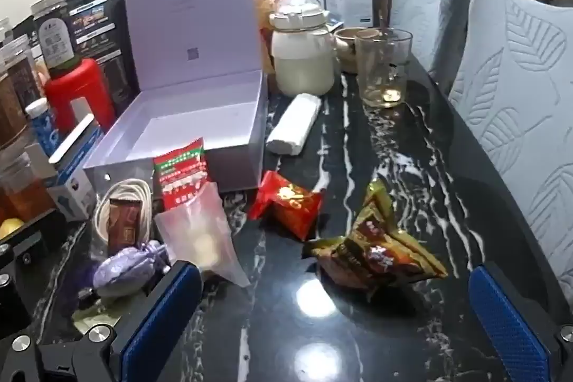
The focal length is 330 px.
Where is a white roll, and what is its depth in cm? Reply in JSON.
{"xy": [292, 124], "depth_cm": 42.4}
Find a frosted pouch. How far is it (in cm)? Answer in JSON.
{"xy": [205, 230], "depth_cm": 25.3}
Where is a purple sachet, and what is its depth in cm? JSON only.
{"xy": [123, 272], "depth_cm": 20.7}
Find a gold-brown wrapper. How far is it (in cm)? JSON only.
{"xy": [374, 256], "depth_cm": 20.9}
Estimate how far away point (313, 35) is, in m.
0.453
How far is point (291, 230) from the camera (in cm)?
29.8
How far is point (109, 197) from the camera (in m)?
0.296
